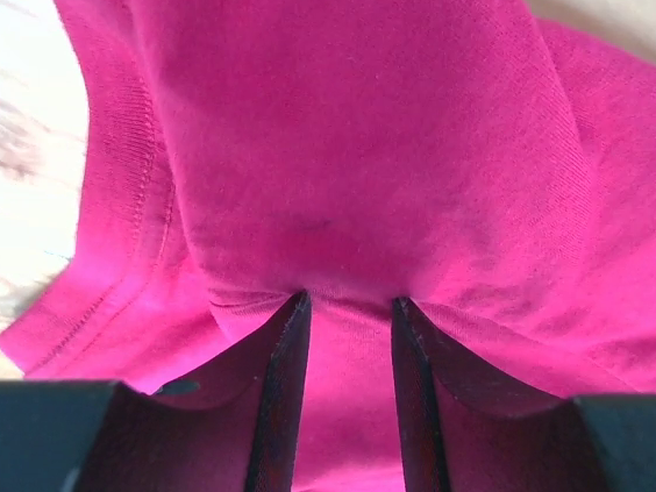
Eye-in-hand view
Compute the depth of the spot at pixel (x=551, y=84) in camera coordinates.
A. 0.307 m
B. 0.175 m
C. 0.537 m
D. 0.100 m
D. 0.100 m
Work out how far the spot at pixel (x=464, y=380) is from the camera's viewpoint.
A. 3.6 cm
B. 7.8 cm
B. 7.8 cm
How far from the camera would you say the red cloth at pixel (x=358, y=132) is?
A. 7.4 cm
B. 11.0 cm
B. 11.0 cm
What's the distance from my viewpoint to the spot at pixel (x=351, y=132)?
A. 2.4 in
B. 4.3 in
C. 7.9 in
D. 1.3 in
B. 4.3 in
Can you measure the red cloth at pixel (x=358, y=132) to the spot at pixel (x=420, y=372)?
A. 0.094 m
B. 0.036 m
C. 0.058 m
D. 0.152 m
C. 0.058 m
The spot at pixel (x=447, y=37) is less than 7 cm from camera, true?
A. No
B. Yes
A. No
